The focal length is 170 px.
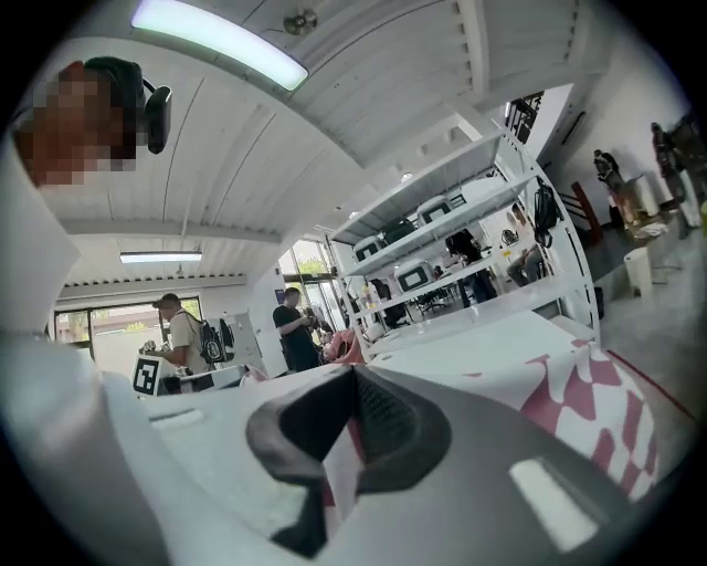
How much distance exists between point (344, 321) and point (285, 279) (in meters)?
2.89

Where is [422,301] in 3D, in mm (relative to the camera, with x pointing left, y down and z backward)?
(-1818, 507, -4279)

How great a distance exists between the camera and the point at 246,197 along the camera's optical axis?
190.7 centimetres

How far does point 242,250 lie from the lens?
3.01 m

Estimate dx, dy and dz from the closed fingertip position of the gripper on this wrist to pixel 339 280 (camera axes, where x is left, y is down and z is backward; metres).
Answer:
(0.143, -0.074, -1.562)

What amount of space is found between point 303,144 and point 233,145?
75.3cm

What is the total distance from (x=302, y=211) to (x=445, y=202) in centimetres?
228.5

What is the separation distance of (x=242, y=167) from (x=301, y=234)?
1.52 metres

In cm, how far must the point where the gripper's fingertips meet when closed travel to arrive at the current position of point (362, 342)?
156.9

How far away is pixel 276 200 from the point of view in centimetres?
221.7

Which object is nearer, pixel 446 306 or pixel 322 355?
pixel 322 355

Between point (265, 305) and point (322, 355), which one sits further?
point (265, 305)

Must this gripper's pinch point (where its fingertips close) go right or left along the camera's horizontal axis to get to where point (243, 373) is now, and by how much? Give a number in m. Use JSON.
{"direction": "left", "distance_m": 0.164}

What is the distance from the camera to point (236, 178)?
5.116ft

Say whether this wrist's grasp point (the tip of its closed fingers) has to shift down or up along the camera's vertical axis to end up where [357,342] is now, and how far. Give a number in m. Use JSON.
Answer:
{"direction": "down", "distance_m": 0.721}

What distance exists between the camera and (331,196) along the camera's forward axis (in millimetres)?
2387

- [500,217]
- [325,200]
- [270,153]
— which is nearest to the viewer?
[270,153]

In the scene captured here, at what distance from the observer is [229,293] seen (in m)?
3.56

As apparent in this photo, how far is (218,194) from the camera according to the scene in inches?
63.19

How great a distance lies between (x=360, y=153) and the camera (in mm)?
1932

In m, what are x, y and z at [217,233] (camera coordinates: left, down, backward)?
(2.076, -0.733, -2.055)

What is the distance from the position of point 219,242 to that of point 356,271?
260.5cm

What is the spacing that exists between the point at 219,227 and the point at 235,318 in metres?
2.00

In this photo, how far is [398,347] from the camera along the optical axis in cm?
131.2

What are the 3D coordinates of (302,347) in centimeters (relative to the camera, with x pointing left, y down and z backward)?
(61.1, 76.2, -182.8)

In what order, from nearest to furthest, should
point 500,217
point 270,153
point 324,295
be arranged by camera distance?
point 270,153 < point 500,217 < point 324,295

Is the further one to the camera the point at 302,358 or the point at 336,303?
the point at 336,303
